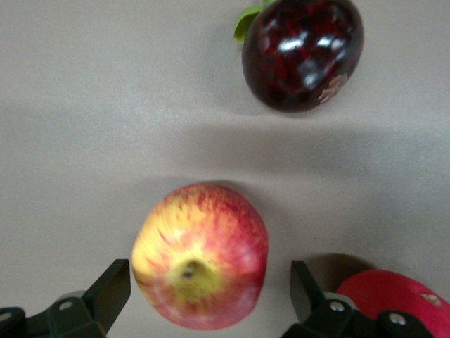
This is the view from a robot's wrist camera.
<question>Viewing this photo the right way up, on which side of the dark plum does the apple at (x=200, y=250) appear: right or left?</question>
<answer>left</answer>
<question>If the aim is to nudge the apple so it ends up further from the dark plum, should the gripper contact the apple on its left or right side from the camera's perspective?</question>
<answer>right</answer>
<question>If detections are sorted by top-left-origin y in ascending order, which comes first, the apple or the dark plum?</question>
<answer>the dark plum</answer>
